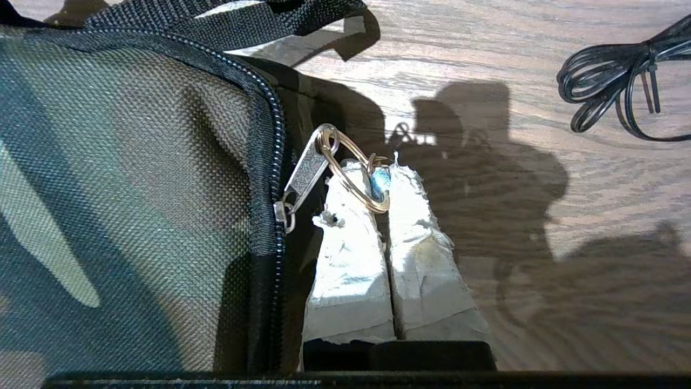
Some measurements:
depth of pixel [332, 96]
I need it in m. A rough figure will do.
Estimated at 0.27 m.
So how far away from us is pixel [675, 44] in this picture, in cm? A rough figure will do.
Its depth is about 23 cm.
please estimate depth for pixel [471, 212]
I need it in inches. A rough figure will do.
About 11 in from the camera.
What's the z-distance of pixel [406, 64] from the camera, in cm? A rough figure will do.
Depth: 26 cm.
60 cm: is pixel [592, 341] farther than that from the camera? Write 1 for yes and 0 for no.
0
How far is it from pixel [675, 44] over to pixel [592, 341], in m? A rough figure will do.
Straight line: 0.22 m.
